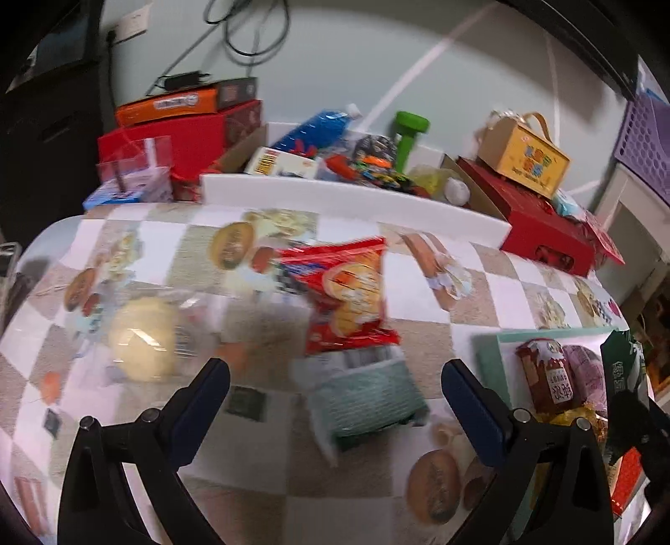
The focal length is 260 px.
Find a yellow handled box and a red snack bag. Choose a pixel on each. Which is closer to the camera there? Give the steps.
Yellow handled box: pixel (510, 148), depth ≈ 38.1 cm
Red snack bag: pixel (343, 278), depth ≈ 15.0 cm
Comparison: 15.0 < 38.1
Closer: red snack bag
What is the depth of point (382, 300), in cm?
14.9
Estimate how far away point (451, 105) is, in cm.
41.5
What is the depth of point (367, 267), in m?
0.16
